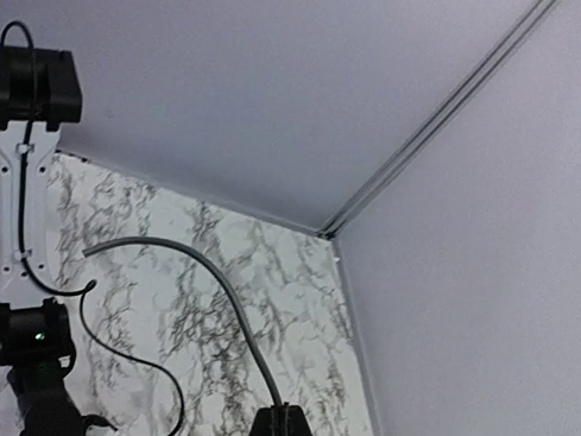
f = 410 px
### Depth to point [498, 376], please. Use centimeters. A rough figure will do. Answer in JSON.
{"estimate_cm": 59}

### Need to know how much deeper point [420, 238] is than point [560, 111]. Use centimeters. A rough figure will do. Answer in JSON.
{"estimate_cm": 22}

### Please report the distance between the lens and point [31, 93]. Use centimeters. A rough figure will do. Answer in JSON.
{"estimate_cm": 31}

